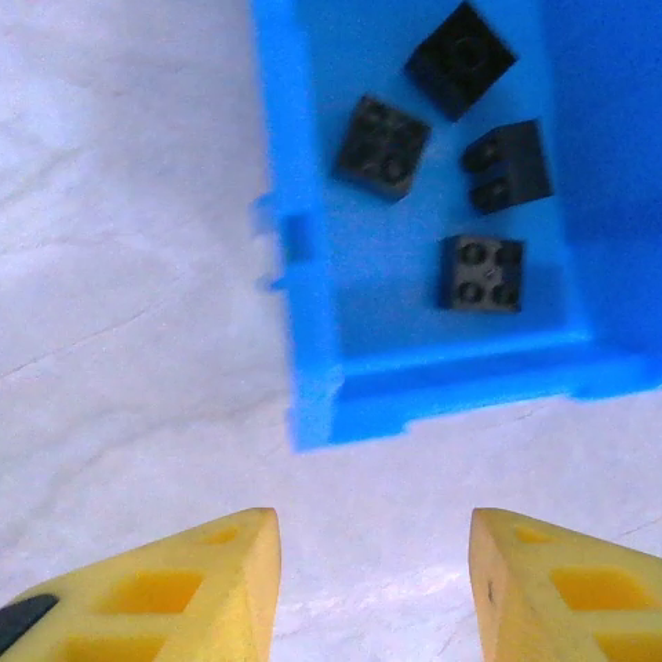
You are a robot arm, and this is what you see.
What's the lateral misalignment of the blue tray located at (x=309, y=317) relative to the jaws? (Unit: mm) 15 mm to the left
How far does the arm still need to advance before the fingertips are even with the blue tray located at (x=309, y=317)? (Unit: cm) ~4.8 cm
